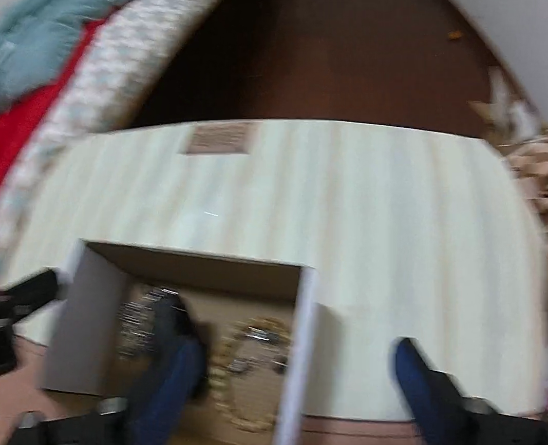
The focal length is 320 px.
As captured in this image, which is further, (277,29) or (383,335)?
(277,29)

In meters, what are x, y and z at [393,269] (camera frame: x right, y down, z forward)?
(0.093, 0.036, 0.233)

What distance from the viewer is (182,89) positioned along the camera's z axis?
121.7cm

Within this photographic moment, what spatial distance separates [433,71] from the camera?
105.5cm

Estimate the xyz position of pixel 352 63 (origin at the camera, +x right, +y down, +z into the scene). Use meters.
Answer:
(0.301, -0.647, 1.132)

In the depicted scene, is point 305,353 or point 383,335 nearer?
point 305,353

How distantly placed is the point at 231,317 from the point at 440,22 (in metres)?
1.82

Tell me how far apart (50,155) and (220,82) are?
3.039 ft

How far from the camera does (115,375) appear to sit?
225mm

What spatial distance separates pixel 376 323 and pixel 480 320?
8.6cm

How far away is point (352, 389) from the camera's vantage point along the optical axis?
0.19 m

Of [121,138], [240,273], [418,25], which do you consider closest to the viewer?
[240,273]

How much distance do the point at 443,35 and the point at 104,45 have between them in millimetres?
1479

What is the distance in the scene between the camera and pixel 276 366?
21.0 centimetres

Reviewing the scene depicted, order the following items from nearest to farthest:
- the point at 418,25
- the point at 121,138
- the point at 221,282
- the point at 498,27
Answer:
the point at 221,282 < the point at 121,138 < the point at 498,27 < the point at 418,25

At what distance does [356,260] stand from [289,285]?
0.07 m

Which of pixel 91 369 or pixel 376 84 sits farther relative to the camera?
pixel 376 84

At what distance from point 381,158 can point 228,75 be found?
111.8 cm

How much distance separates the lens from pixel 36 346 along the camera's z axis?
25.3 cm

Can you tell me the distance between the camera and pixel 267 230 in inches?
10.61

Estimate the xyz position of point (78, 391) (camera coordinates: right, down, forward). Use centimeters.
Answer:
(-16.4, 13.2, 19.5)

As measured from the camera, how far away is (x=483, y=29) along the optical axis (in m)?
1.06

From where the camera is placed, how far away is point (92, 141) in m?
0.39
